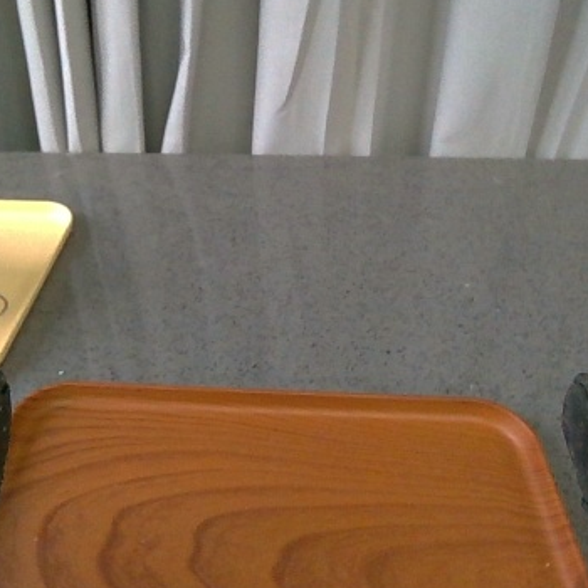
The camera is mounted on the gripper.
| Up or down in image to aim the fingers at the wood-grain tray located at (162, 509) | Down. |
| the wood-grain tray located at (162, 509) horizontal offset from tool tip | 1.8 inches left. |
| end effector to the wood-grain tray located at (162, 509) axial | 6.2 inches. |
